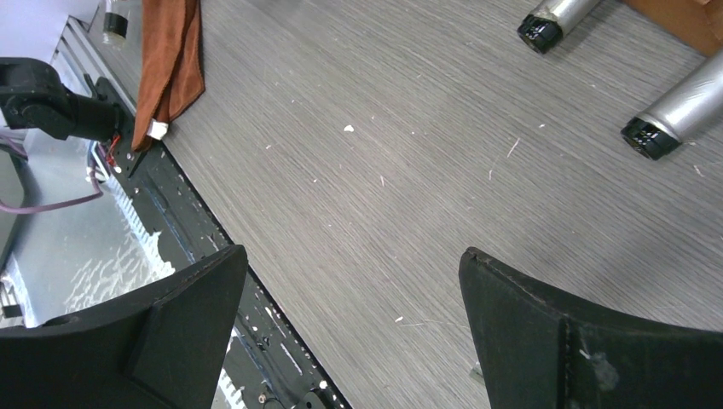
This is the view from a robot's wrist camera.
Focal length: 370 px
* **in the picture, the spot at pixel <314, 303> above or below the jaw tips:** below
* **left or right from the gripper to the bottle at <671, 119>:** right
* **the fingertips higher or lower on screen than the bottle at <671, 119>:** lower
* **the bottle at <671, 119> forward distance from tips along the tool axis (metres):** 0.08
